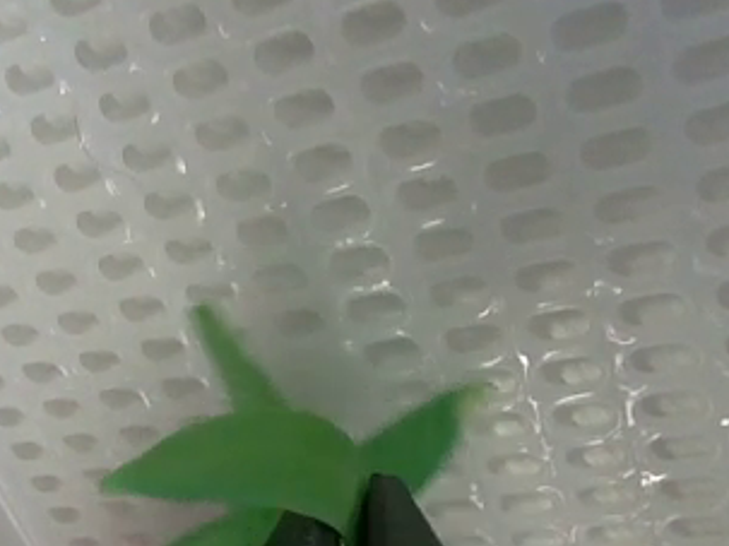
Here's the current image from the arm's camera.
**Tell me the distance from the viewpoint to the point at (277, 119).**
16.0 cm

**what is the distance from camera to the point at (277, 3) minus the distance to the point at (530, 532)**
-3.2 cm

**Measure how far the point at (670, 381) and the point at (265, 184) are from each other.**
7.7 cm

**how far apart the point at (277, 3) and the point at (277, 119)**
1.8 cm

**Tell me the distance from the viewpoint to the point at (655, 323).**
15.7 cm

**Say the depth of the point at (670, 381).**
16.1 cm

